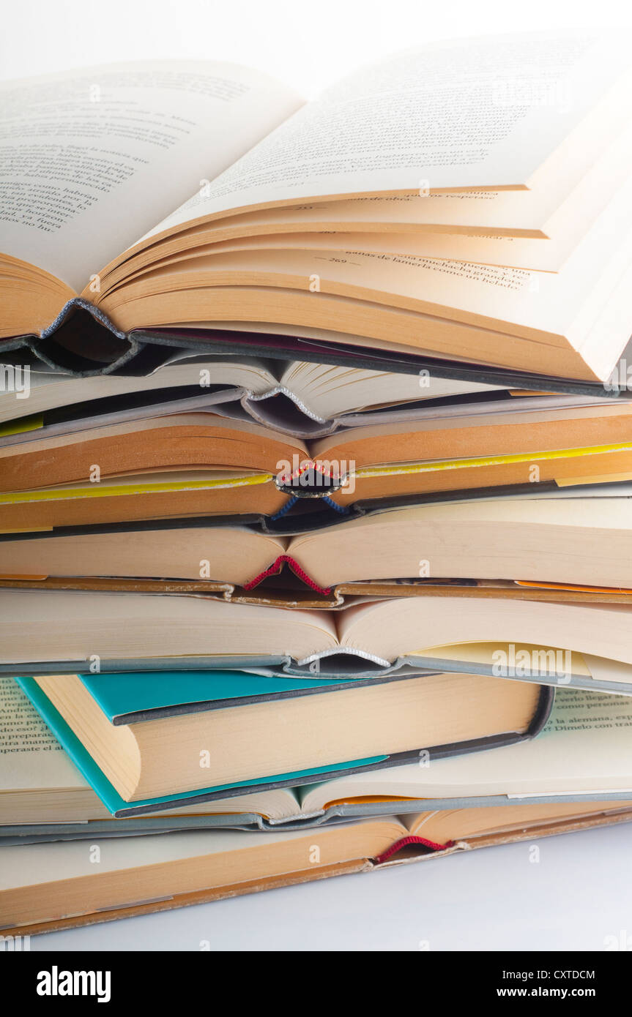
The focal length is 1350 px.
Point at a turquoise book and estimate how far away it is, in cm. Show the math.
Pixel: (265, 728)
Opposite edges: (57, 737), (545, 712)
Size in pixels = √((545 − 57)² + (737 − 712)²) = 489 px
True size ≈ 15.0 cm
Depth = focal length × true size / size in pixels = 1350 × 15.0 / 489 = 41.4 cm
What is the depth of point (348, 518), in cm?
40.4
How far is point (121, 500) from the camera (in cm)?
40.8
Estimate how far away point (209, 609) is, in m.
0.405
